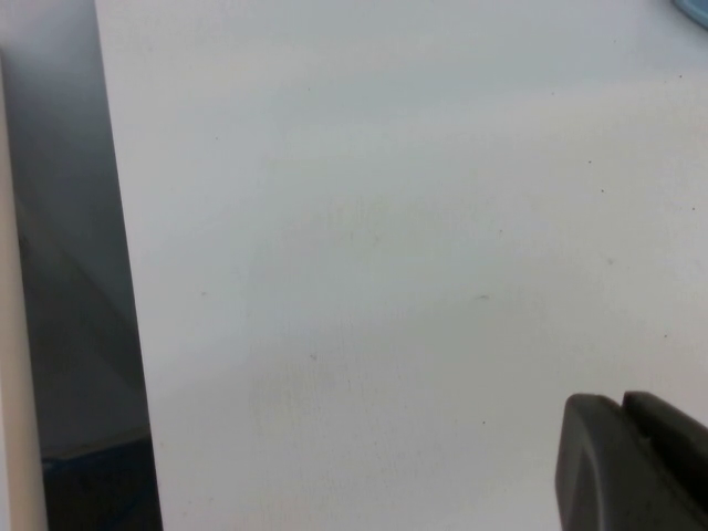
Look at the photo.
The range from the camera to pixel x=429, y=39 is 41.1 cm.
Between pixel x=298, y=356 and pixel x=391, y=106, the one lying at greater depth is pixel x=391, y=106.
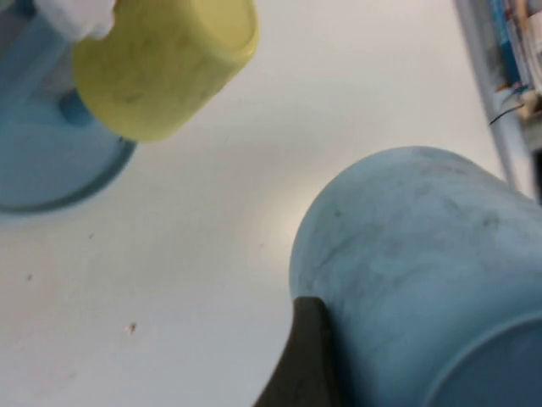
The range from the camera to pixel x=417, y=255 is 9.8 cm.
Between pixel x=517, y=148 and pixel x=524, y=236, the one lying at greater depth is pixel x=517, y=148.
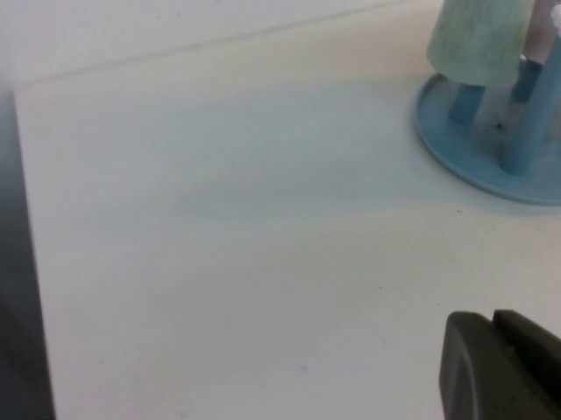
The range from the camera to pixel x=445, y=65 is 44.7 cm.
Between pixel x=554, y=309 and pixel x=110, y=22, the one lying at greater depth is pixel x=110, y=22.
